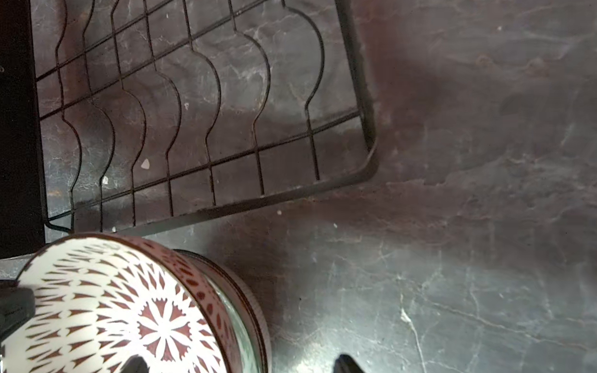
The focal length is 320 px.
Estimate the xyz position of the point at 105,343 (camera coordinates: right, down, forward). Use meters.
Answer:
(-0.104, 0.079, 0.157)

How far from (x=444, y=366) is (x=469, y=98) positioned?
141 mm

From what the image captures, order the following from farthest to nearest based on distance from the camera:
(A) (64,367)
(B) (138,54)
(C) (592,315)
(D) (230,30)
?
(B) (138,54), (D) (230,30), (C) (592,315), (A) (64,367)

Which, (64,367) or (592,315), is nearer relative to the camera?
(64,367)

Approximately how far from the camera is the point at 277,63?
23.4 centimetres

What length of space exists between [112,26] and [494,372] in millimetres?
365

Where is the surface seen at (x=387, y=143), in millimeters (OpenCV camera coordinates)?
(52, -24, 214)

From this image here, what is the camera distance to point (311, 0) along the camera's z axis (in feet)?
0.759

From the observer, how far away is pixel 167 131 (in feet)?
0.830

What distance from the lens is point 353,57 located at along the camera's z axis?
22.2cm

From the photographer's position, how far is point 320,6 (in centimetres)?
23.0

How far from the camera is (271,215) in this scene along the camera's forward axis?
22.8 cm

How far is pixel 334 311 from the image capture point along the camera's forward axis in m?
0.214

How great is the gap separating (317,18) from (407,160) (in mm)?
107

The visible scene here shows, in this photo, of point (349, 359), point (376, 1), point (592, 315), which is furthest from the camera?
point (376, 1)

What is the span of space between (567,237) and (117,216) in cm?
30.0

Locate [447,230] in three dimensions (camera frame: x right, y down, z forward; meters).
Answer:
(0.081, 0.024, 0.203)

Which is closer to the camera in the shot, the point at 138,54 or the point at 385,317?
the point at 385,317

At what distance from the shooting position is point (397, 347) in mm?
204

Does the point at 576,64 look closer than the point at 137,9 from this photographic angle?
Yes

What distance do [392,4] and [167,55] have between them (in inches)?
6.71

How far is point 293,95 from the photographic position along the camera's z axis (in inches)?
9.04

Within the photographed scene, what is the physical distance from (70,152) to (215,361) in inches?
10.00
